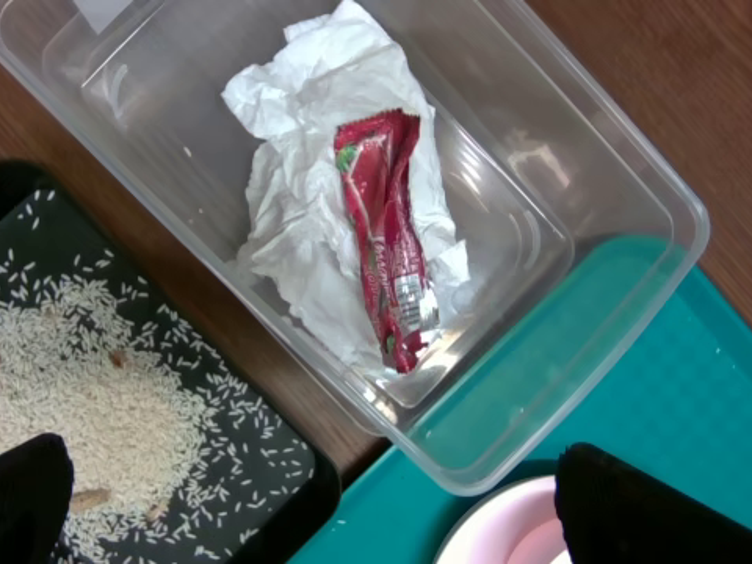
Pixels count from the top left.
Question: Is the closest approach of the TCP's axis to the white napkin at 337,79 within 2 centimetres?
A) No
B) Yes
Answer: A

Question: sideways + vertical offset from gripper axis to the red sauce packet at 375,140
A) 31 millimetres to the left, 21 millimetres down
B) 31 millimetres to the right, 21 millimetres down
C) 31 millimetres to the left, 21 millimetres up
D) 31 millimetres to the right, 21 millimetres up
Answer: D

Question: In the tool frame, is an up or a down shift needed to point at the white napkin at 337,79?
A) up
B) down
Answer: A

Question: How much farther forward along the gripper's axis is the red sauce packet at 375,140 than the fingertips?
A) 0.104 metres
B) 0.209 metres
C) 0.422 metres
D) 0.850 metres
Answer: B

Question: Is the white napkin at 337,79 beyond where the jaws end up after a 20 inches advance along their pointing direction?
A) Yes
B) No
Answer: B

